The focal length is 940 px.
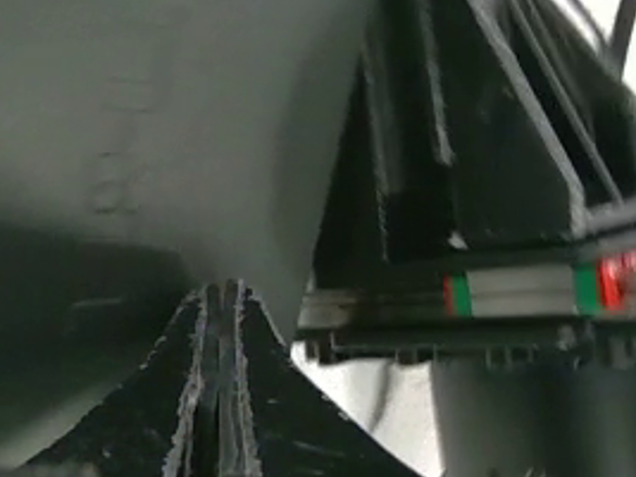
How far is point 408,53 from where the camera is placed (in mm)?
173

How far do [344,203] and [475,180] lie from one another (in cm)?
2.8

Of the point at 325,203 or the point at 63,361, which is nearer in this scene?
the point at 63,361

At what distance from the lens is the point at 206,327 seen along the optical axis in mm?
128

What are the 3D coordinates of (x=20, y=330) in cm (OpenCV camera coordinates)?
(-4.1, 1.3, 12.7)

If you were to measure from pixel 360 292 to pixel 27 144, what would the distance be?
8.2cm

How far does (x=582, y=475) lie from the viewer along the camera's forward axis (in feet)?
0.611

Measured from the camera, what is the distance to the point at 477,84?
0.539ft

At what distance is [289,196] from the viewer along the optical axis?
0.161m

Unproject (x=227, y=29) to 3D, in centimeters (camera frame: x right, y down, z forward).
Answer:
(-1.4, -3.1, 13.9)

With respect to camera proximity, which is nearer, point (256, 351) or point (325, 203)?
point (256, 351)

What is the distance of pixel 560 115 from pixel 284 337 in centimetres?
6.7

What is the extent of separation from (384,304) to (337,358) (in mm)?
19

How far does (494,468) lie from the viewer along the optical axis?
195mm

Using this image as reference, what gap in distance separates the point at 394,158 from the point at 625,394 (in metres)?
0.063

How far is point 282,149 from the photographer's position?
15.6cm

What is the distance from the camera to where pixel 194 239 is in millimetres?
145

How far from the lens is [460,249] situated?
172 millimetres

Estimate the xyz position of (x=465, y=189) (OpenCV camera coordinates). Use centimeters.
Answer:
(2.6, -0.9, 16.7)

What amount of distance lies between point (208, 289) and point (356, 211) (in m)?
0.042
